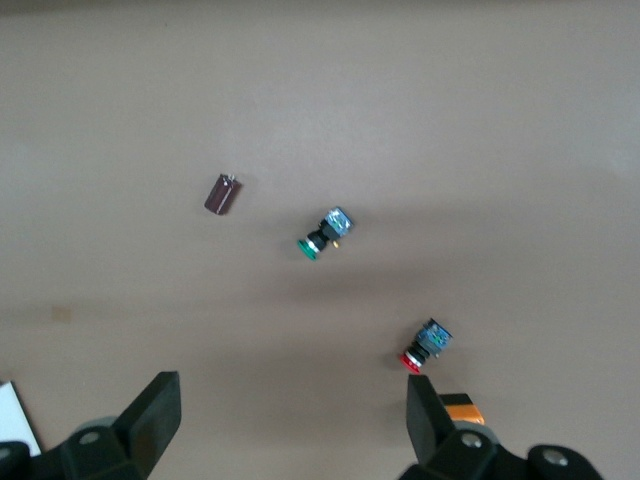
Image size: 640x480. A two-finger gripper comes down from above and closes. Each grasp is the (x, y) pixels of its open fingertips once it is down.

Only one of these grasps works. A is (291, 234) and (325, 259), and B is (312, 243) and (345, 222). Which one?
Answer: A

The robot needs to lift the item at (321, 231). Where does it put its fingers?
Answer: [[312, 218], [341, 249]]

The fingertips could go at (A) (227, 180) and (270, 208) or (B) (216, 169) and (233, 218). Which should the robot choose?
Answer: B

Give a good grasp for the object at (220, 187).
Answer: [[209, 184], [240, 203]]

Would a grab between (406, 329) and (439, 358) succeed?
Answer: Yes

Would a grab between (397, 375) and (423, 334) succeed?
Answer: No

